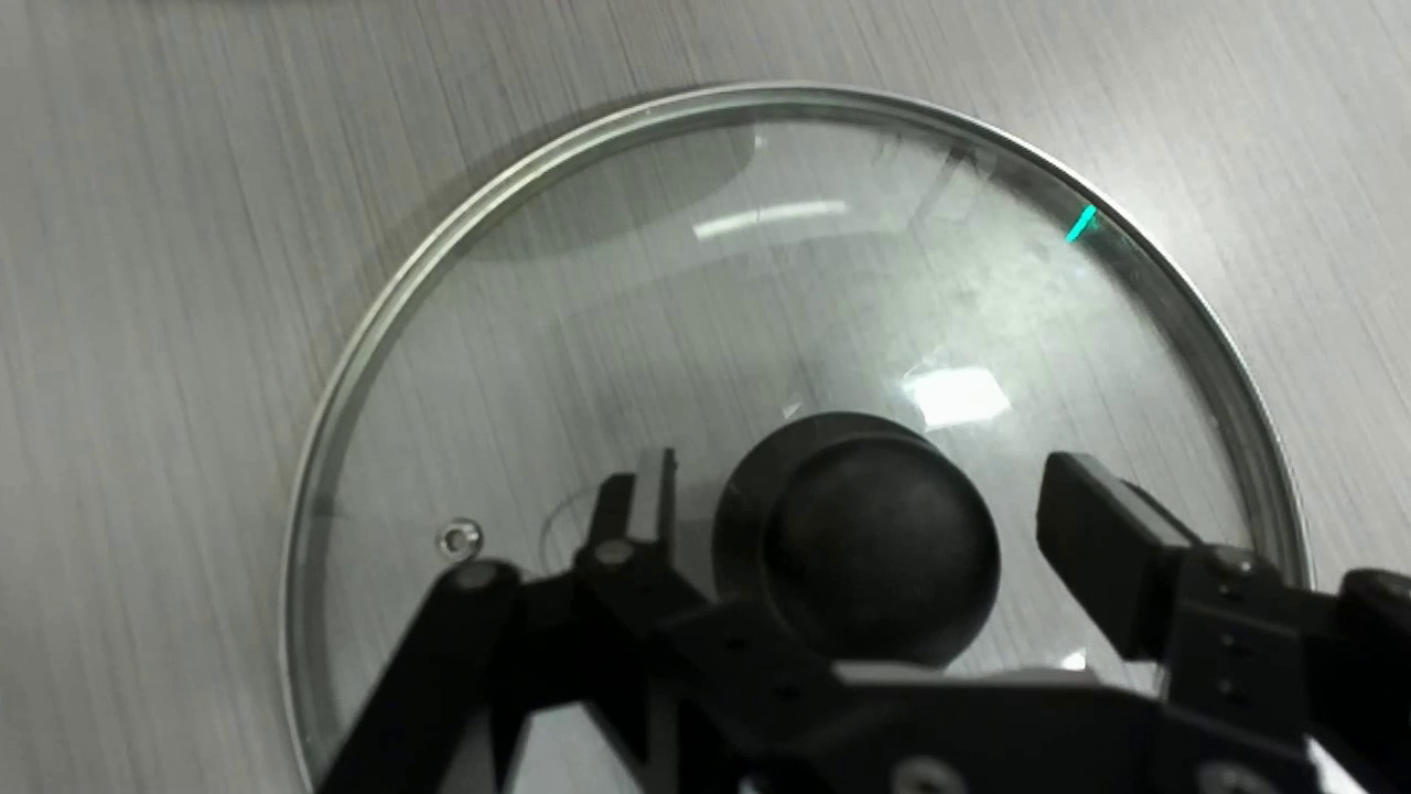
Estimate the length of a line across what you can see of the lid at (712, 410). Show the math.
Real span ≈ 24.7 cm
Edges: (305, 455), (1233, 353)
Span in the image = √((1233 - 305)² + (455 - 353)²) = 934 px
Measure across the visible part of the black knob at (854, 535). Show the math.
Real span ≈ 5.6 cm
Edges: (736, 468), (988, 611)
Span in the image = √((988 - 736)² + (611 - 468)²) = 290 px
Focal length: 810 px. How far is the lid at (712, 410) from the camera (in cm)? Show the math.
Distance = focal length · real span / span in the image = 810 · 24.7 / 934 = 21.4 cm
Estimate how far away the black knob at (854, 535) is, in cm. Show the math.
Distance = focal length · real span / span in the image = 810 · 5.6 / 290 = 15.6 cm
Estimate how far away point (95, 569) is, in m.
0.194
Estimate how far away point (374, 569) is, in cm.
20.0
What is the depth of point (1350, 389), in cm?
22.8
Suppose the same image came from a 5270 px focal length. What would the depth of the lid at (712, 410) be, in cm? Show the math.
Distance = focal length · real span / span in the image = 5270 · 24.7 / 934 = 139.4 cm
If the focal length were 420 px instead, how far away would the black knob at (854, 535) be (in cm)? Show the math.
Distance = focal length · real span / span in the image = 420 · 5.6 / 290 = 8.1 cm
